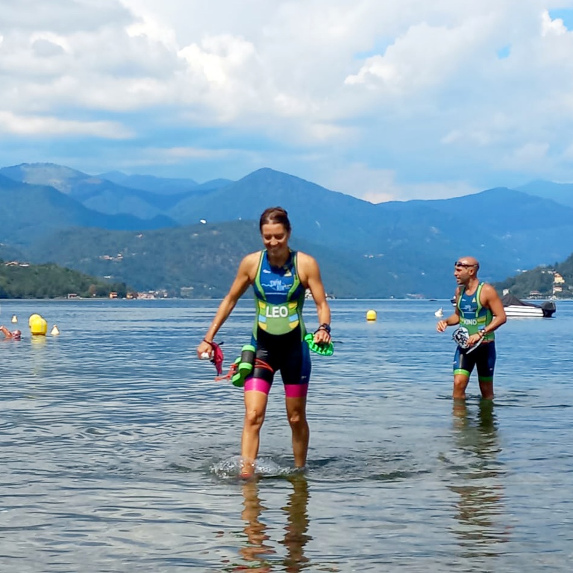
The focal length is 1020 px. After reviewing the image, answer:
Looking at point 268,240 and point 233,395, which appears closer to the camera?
point 268,240

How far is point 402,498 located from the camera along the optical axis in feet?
30.8

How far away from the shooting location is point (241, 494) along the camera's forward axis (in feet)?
31.2

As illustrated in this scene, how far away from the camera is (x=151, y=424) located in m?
15.0

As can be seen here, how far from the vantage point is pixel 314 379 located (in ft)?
80.4

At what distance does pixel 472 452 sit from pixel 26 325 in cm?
6284

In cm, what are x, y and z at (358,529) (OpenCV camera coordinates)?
(58, 194, 815)

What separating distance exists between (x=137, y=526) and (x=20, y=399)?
35.7 feet

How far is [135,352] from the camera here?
36.7 m

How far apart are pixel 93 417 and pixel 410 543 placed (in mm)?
9024

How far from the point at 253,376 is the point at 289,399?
0.45 m

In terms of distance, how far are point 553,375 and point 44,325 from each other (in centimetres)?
2942

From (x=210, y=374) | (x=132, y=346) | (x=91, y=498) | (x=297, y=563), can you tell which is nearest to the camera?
(x=297, y=563)

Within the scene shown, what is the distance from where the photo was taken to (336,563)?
7129 mm

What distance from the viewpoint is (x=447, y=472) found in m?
10.8

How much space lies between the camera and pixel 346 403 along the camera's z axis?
18.5 metres

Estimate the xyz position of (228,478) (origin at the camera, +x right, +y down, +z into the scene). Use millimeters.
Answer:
(-590, 1941, 10320)

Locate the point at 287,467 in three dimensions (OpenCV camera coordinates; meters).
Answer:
(0.01, 1.94, 10.98)

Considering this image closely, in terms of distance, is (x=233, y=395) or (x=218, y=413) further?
(x=233, y=395)

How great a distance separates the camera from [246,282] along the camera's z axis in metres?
9.98

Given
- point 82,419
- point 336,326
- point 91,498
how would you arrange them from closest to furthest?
1. point 91,498
2. point 82,419
3. point 336,326

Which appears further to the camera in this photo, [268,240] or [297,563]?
[268,240]

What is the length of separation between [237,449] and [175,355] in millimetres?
22395
